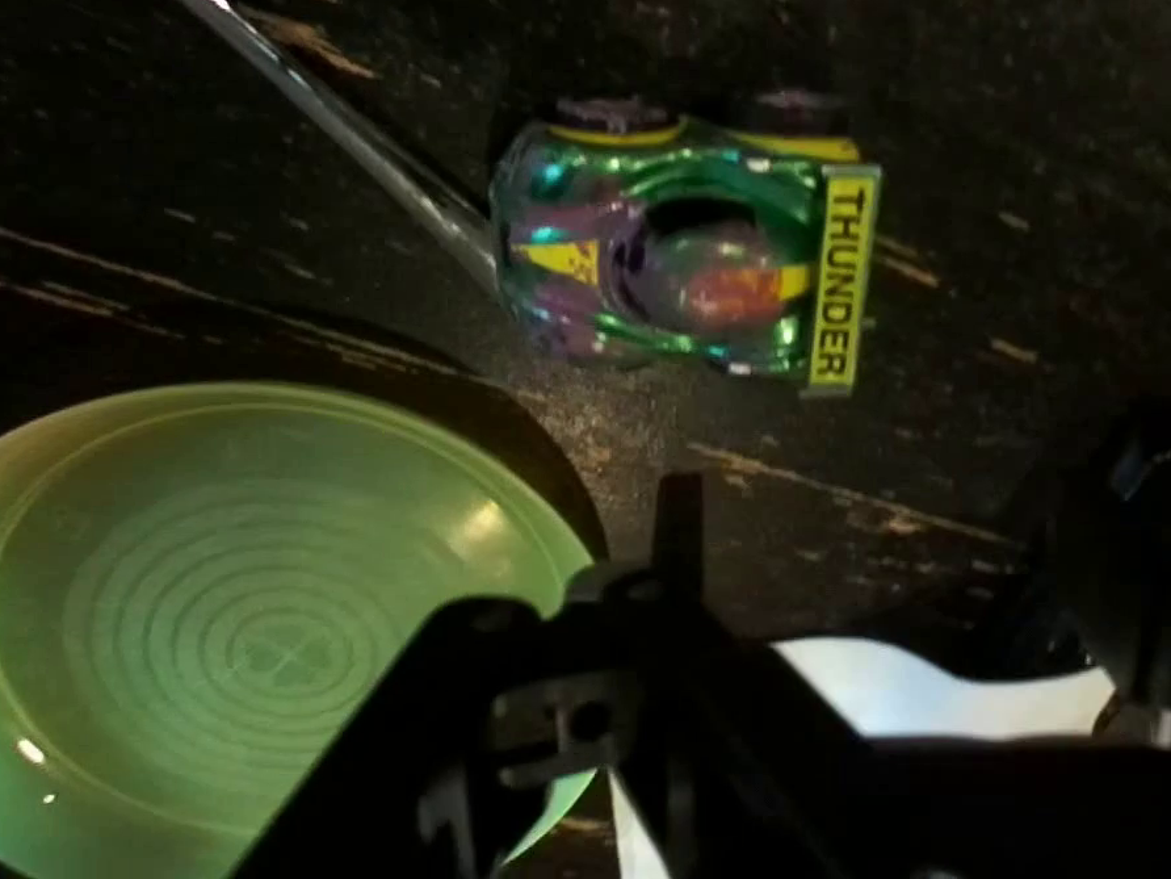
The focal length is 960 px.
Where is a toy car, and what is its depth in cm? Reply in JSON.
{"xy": [684, 226], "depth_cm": 19.6}
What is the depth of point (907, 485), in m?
0.286
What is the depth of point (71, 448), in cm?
23.4
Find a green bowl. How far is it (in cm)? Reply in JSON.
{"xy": [159, 581], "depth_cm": 26.0}
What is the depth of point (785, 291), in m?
0.201
